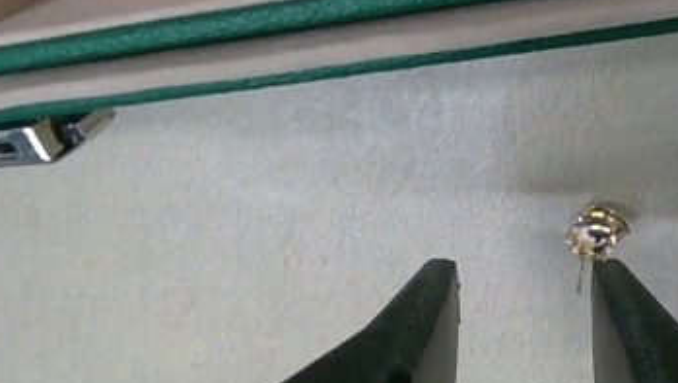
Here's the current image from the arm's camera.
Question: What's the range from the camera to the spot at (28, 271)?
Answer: approx. 22.4 centimeters

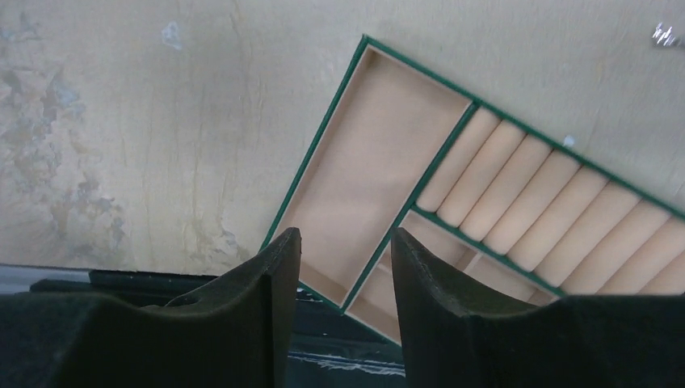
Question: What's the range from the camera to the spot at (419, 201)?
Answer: approx. 19.8 centimeters

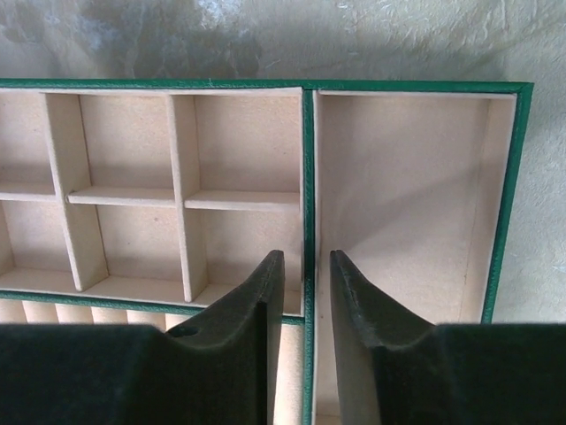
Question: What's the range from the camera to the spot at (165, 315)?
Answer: approx. 15.9 centimeters

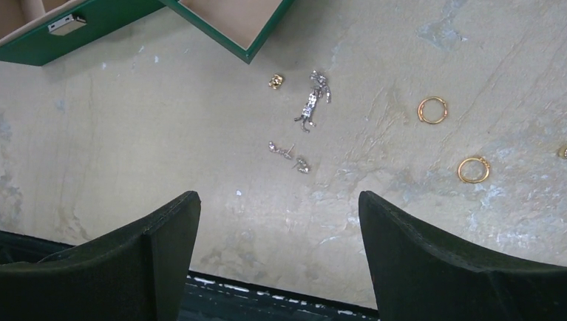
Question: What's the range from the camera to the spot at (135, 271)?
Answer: approx. 8.5 centimeters

